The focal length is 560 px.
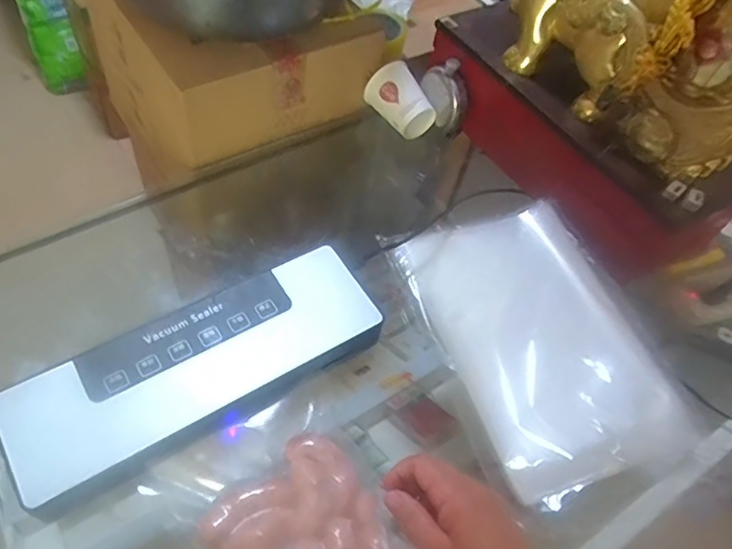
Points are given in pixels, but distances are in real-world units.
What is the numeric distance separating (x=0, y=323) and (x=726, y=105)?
74.9 cm

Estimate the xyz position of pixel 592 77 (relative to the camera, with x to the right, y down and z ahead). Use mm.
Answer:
(245, -215, 637)

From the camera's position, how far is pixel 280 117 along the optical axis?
0.735m

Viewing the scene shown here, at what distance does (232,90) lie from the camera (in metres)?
0.659

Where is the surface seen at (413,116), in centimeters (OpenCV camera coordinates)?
(6.0, -20.7, 74.7)

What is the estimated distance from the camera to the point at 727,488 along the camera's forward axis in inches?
59.31

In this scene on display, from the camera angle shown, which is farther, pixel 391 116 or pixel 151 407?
pixel 391 116

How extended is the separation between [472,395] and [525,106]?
34.7 cm

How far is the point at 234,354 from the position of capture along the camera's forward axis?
0.514m

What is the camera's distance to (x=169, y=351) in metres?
0.503

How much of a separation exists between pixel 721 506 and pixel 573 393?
1.249 m

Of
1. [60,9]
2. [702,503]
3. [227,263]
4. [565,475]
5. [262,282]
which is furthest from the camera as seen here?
[60,9]

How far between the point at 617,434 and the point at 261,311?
13.79 inches

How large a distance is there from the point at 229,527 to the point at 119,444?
114 millimetres

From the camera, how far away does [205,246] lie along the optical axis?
0.641 m

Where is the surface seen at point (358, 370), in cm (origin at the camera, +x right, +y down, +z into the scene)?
(-1.3, 14.8, 87.0)

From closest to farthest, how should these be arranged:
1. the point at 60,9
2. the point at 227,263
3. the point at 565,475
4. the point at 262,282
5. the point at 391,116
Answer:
the point at 565,475 < the point at 262,282 < the point at 227,263 < the point at 391,116 < the point at 60,9

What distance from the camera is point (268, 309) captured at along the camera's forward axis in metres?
0.542

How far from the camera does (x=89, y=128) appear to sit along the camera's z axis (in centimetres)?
198.5

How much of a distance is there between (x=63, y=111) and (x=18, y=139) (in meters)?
0.193

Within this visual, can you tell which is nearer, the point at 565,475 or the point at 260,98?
the point at 565,475

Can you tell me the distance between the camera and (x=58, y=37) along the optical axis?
191.6 cm

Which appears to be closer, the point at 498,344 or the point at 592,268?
the point at 498,344
